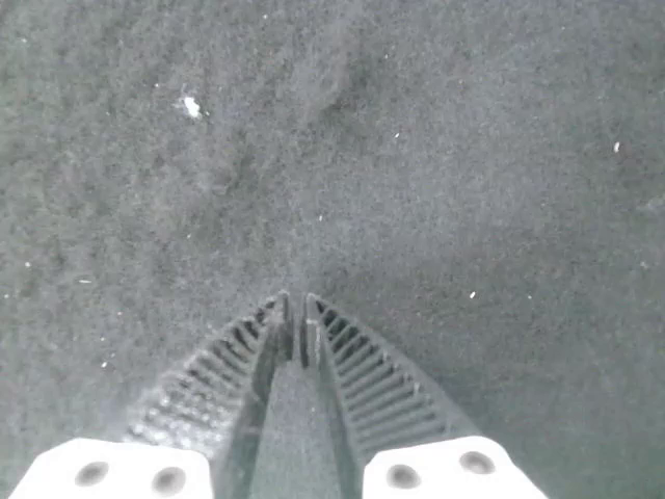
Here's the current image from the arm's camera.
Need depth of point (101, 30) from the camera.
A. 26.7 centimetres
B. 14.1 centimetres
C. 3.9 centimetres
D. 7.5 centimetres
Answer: B. 14.1 centimetres
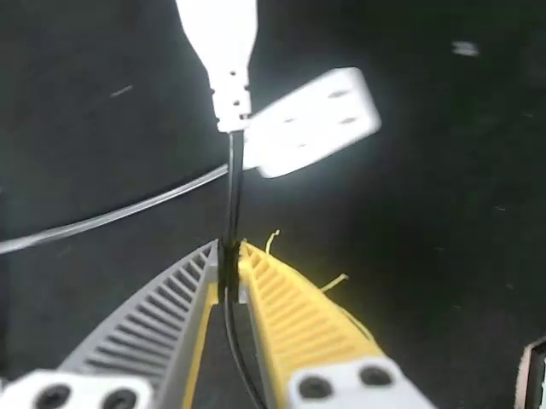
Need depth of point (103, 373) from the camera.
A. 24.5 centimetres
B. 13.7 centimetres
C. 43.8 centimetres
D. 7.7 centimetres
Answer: D. 7.7 centimetres
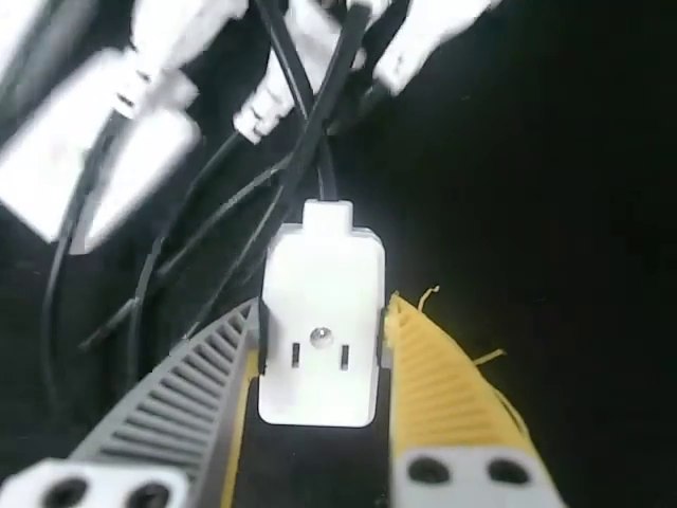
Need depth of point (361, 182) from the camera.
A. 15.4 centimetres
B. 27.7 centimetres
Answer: A. 15.4 centimetres
